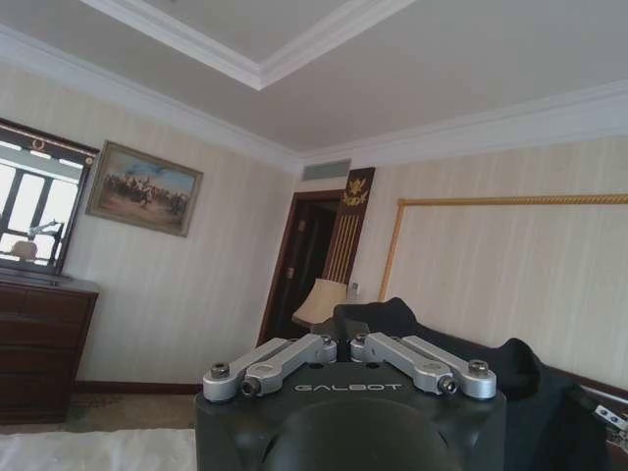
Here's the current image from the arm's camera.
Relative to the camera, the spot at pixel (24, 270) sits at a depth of 107.5 in.
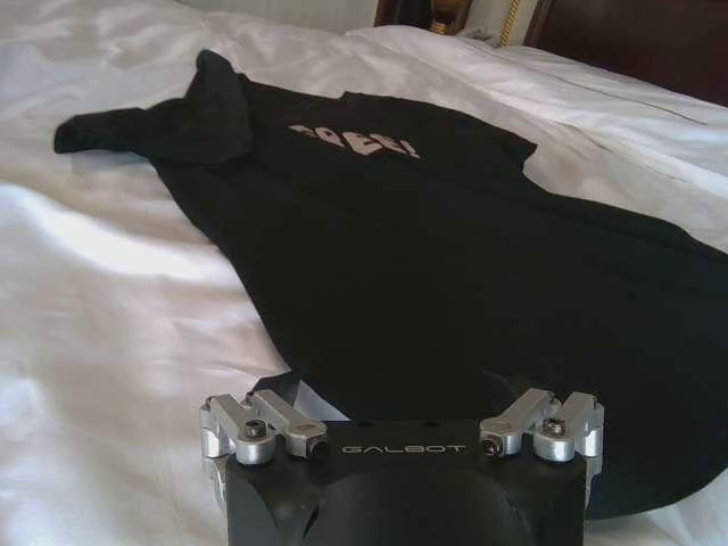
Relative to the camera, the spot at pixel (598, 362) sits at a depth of 11.9 in.
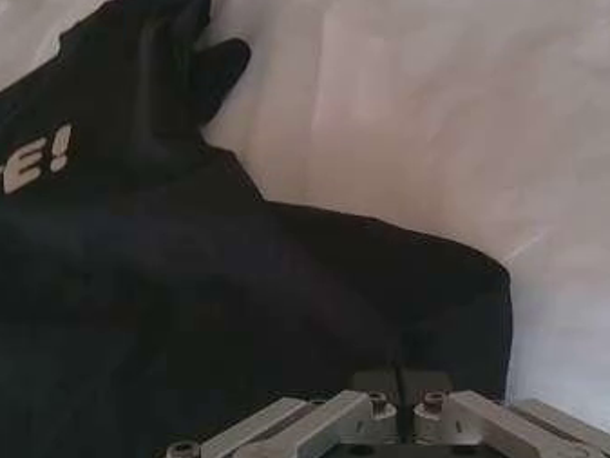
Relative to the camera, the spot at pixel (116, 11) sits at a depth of 25.6 in.
